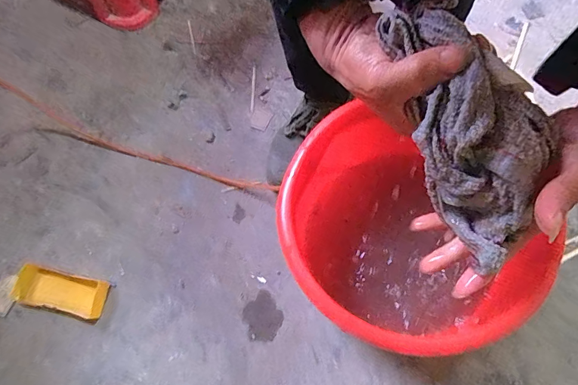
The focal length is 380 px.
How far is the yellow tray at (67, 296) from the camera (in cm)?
65.1
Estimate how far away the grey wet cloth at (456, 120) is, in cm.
27.5
